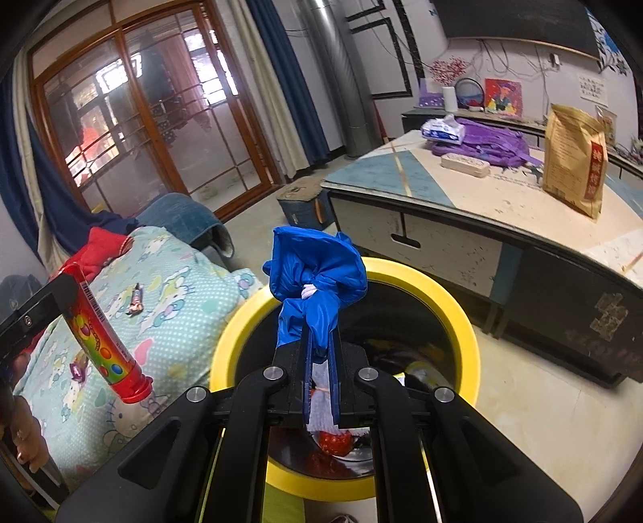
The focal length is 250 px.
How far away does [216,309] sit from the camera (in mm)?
262

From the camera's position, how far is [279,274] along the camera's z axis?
12.6 centimetres

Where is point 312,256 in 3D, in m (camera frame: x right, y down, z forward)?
(-0.003, -0.004, 0.124)

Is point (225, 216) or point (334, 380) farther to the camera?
point (225, 216)

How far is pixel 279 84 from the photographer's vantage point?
1.599 meters

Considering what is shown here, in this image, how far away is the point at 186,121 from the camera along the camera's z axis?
1.554 metres

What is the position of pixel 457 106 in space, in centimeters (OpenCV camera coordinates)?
(98.7, -112.4, 129.1)

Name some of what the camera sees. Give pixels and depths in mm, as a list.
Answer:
- yellow-rimmed bin (462, 318): 213 mm
- knotted blue glove (318, 278): 122 mm

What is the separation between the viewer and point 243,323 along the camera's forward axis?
0.274 m

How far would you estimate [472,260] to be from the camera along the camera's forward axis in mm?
537

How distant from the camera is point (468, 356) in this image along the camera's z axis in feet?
0.606

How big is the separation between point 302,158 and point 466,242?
1787 mm

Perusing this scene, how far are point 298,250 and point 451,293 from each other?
2.442 ft

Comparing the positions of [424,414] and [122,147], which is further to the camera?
[122,147]

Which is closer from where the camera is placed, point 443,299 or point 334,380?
point 334,380

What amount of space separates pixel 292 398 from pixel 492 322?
74.7 cm

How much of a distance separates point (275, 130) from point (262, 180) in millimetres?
519

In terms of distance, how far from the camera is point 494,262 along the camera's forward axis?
1.591 feet
